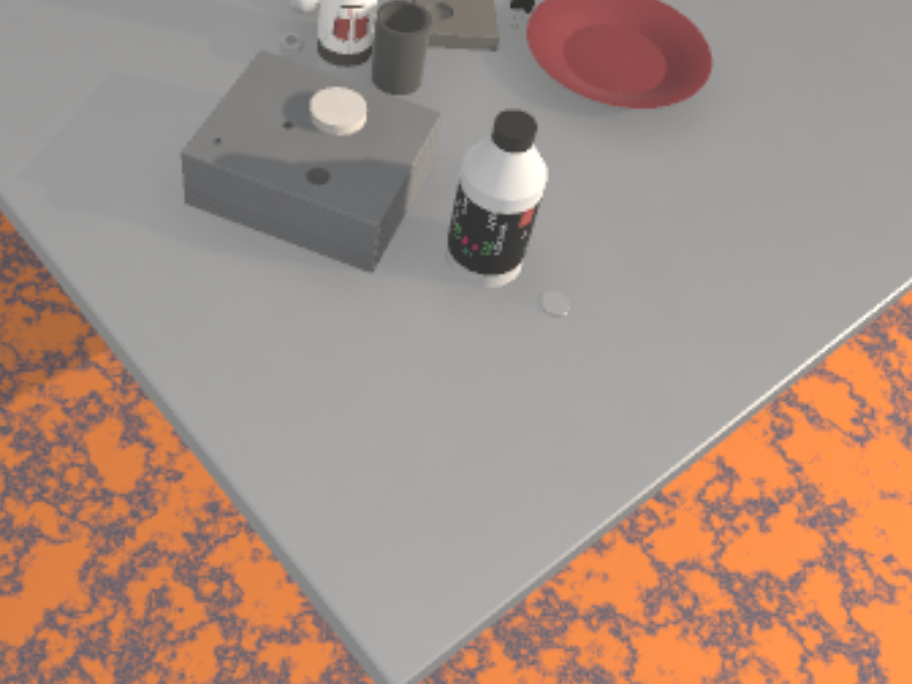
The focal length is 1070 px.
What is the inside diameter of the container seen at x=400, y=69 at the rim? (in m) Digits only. 0.040
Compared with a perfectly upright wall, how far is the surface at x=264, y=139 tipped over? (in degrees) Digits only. 90
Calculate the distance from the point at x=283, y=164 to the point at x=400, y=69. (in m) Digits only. 0.179
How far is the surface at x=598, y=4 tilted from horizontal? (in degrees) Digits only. 24
